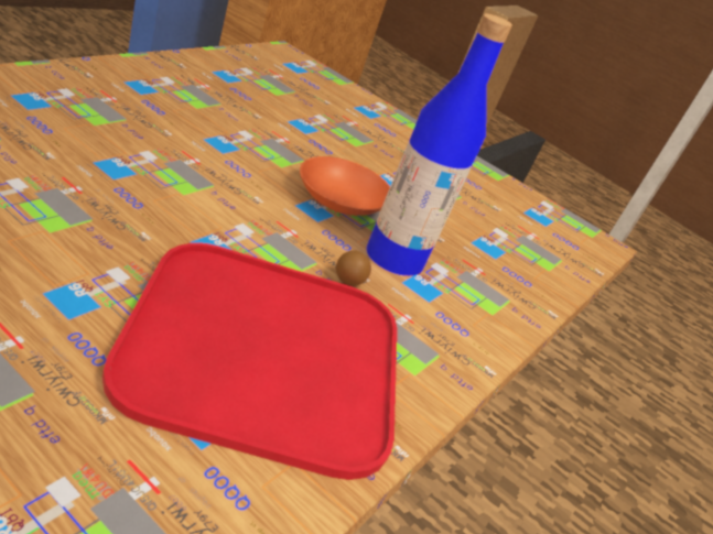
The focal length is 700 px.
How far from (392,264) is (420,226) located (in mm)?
62

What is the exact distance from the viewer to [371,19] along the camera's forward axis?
7.054ft

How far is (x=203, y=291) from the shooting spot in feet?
2.279

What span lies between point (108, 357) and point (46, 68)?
58.5 cm

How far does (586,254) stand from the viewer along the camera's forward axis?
104.6cm

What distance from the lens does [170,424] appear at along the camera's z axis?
54.5 cm

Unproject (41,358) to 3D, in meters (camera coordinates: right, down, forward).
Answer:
(-0.258, 0.075, 0.566)

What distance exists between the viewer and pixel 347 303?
0.756 meters

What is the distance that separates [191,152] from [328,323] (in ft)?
1.131

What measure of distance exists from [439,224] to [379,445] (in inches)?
11.69

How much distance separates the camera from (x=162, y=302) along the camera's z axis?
0.662m

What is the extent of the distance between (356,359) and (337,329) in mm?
43

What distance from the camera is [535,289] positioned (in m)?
0.916

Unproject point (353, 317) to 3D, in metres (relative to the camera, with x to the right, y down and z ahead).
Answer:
(-0.004, 0.053, 0.739)

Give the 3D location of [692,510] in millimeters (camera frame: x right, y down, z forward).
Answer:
(894, 648, 1900)

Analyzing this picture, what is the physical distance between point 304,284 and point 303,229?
0.377 feet

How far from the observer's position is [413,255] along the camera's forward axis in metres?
0.825

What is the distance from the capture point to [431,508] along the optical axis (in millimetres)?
1618

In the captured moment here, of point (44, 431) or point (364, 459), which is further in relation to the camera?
point (364, 459)
